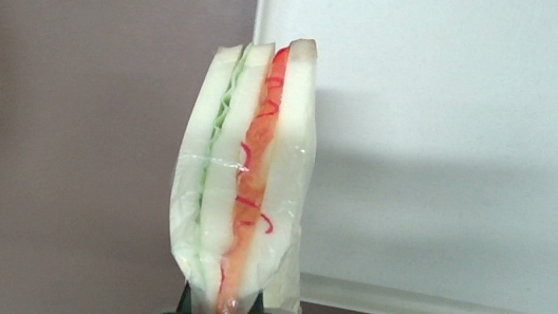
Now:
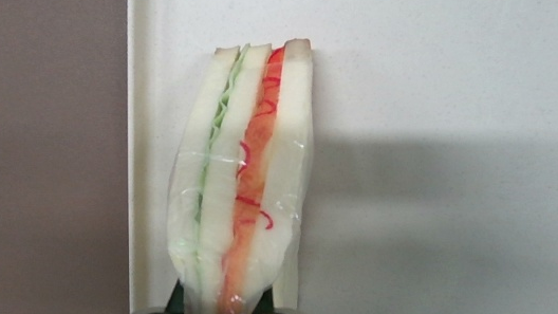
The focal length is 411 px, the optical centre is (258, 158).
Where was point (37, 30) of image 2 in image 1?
[181, 9]
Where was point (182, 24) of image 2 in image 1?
[292, 15]
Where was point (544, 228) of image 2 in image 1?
[534, 181]
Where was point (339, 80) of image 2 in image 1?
[401, 65]
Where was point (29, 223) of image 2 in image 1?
[154, 154]
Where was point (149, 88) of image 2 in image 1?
hidden
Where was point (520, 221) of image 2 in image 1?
[518, 175]
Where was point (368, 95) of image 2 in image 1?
[420, 77]
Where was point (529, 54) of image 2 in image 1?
[535, 57]
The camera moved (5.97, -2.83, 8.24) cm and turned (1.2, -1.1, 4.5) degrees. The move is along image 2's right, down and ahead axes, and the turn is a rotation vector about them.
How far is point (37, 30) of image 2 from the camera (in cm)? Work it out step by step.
In image 1: (181, 9)
Lens distortion: small
Without the rotation = (181, 9) rotated by (-1.2, 1.1, -4.5) degrees = (179, 25)
Parallax in x = 179 − 37 = 142 px
Pixels from centre = 179 − 258 = -79 px
Depth = (focal length × move right − pixels from centre × move ahead) / parallax = (411 × 5.97 − (-79) × 8.24) / 142 = (2453.67 − (-650.96)) / 142 = 3104.63 / 142 = 21.9 cm
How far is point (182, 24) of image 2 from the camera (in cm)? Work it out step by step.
In image 1: (292, 15)
Lens distortion: small
Without the rotation = (292, 15) rotated by (-1.2, 1.1, -4.5) degrees = (289, 22)
Parallax in x = 289 − 182 = 107 px
Pixels from centre = 289 − 258 = 31 px
Depth = (focal length × move right − pixels from centre × move ahead) / parallax = (411 × 5.97 − 31 × 8.24) / 107 = (2453.67 − 255.44) / 107 = 2198.23 / 107 = 20.5 cm
